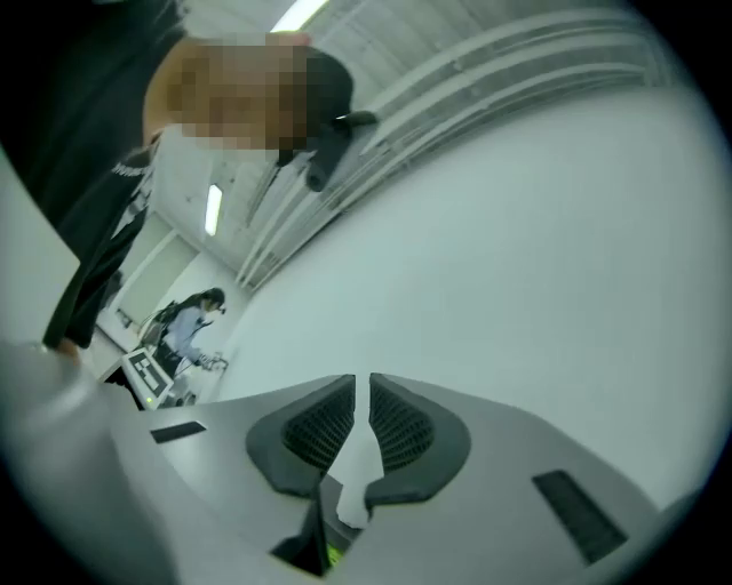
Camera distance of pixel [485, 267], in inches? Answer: 10.9 inches.
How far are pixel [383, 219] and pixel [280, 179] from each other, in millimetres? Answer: 1461 millimetres.
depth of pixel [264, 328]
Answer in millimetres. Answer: 1129 millimetres.
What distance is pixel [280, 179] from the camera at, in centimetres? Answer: 154.0 centimetres.
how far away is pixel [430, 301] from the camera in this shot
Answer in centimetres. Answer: 32.2 centimetres.
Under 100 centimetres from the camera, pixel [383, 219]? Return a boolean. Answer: True
